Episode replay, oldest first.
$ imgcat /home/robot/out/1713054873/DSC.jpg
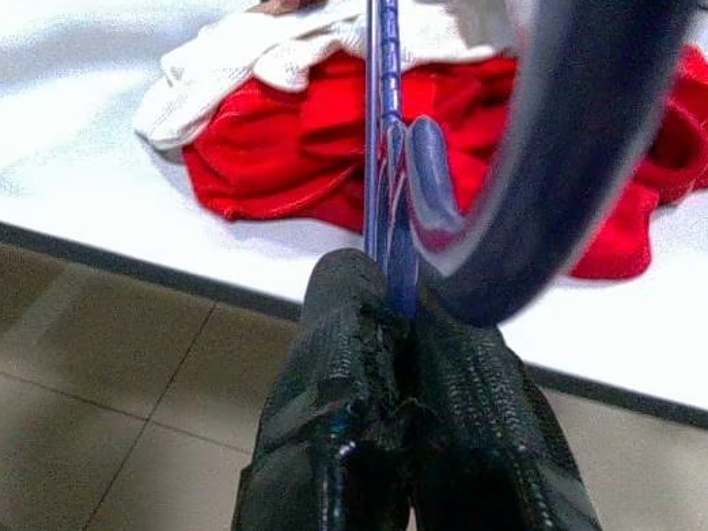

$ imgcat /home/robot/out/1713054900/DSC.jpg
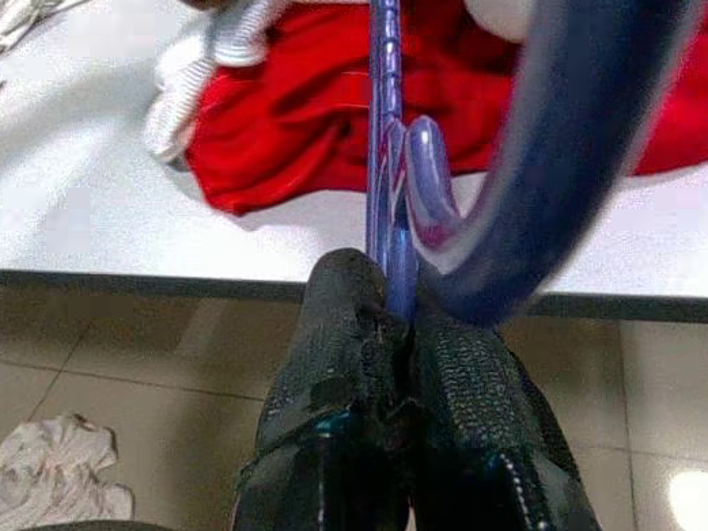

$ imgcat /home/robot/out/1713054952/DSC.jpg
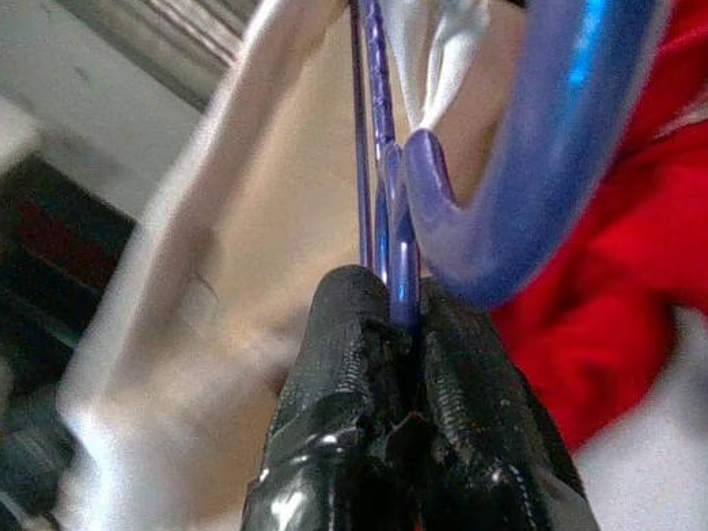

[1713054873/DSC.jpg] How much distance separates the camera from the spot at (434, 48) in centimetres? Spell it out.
thirty centimetres
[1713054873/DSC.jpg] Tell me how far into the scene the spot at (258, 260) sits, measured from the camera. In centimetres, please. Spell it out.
twenty-eight centimetres
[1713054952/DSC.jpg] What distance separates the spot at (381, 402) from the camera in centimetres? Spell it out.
six centimetres
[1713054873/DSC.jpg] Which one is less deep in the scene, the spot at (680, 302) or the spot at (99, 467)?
the spot at (680, 302)
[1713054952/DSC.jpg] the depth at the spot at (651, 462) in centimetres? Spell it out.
twenty-one centimetres
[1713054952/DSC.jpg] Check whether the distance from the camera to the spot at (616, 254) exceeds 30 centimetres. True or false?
false
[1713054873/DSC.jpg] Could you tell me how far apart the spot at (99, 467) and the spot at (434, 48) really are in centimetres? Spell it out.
eighty-four centimetres
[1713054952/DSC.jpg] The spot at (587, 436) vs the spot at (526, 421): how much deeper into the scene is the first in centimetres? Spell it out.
seventeen centimetres
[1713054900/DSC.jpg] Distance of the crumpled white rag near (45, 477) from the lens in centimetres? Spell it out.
ninety-nine centimetres
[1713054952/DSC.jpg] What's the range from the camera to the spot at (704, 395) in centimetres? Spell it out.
twenty-one centimetres
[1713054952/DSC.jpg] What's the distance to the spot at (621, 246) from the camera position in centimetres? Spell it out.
twenty-two centimetres
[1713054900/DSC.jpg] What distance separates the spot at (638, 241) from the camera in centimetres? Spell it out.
twenty-two centimetres
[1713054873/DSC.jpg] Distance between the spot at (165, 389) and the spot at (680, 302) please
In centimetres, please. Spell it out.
eighty-five centimetres
